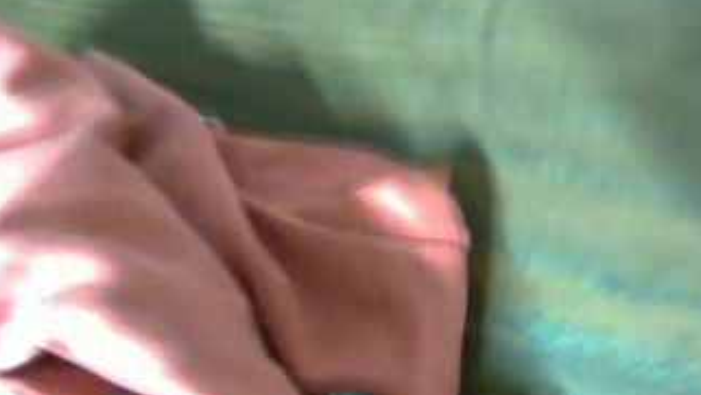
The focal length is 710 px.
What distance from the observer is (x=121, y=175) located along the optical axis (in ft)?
0.619

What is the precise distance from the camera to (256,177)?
22.6 cm

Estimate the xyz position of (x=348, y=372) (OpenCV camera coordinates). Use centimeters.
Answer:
(-0.1, 4.9, 20.1)

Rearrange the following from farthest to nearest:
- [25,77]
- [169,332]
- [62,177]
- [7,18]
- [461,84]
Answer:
[7,18], [461,84], [25,77], [62,177], [169,332]

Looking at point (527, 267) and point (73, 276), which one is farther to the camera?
point (527, 267)

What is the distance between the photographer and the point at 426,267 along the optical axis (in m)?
0.209

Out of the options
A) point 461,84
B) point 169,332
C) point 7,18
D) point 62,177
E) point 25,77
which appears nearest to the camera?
point 169,332

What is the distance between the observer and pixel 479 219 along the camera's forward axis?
22.5 centimetres

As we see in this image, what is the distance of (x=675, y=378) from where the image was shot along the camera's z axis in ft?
0.663

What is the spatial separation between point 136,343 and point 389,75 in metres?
0.129

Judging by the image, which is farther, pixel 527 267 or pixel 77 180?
pixel 527 267

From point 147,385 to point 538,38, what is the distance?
0.503 feet

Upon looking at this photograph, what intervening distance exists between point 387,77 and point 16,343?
14.4 cm

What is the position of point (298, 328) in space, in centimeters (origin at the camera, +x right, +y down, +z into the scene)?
(-1.6, 3.7, 20.2)

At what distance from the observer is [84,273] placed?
6.38 inches

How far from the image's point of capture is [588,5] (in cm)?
22.2

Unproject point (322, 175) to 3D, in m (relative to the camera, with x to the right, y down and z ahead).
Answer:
(-0.010, -0.007, 0.226)

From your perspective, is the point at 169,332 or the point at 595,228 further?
the point at 595,228

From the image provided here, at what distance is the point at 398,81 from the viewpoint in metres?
0.240

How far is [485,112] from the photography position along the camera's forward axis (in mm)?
228

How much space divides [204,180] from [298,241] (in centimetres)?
3.3

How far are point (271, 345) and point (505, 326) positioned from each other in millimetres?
69

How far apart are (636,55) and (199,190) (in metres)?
0.130
